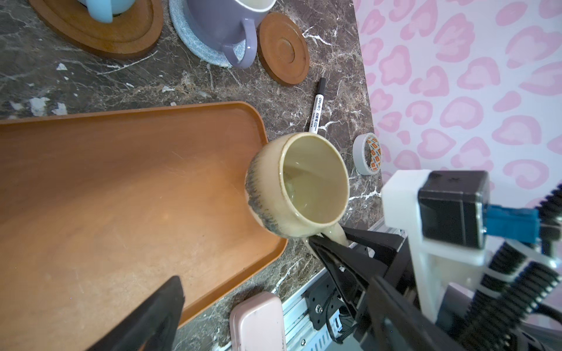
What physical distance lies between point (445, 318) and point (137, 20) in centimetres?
36.5

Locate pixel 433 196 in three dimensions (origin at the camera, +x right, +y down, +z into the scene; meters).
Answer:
(0.085, 0.011, 0.104)

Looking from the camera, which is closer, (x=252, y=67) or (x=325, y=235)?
(x=325, y=235)

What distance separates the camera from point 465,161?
46.0cm

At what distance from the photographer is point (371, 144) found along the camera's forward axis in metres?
0.470

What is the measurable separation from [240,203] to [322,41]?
1.180 feet

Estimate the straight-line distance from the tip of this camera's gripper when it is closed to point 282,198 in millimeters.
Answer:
68

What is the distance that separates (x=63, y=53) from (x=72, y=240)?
0.161m

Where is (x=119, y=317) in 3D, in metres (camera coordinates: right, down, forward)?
(-0.151, 0.131, 0.192)

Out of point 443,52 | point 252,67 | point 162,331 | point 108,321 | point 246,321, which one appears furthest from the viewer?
point 443,52

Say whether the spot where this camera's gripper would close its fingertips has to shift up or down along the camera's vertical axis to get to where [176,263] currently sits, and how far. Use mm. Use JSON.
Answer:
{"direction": "down", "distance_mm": 44}

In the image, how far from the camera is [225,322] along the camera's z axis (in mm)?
259

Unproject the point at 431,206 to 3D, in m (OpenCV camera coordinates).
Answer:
(0.085, 0.016, 0.107)

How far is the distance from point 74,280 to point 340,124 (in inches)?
18.01

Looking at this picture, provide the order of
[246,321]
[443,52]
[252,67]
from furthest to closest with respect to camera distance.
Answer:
[443,52]
[252,67]
[246,321]

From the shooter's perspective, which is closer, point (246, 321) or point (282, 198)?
point (282, 198)

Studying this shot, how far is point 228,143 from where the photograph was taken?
0.269 metres

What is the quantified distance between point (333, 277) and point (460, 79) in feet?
1.702

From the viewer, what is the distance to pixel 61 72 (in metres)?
0.179

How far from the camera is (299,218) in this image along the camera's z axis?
0.155 m

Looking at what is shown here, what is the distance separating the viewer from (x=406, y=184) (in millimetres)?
119

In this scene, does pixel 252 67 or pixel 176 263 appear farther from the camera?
pixel 252 67

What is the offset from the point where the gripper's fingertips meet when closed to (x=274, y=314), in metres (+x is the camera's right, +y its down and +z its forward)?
(0.000, 0.127, 0.172)

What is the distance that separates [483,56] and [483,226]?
514 mm

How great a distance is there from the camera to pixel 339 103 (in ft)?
1.421

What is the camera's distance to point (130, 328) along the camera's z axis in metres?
0.063

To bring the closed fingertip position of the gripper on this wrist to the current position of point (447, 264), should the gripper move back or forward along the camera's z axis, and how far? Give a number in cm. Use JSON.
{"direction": "forward", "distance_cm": 2.6}
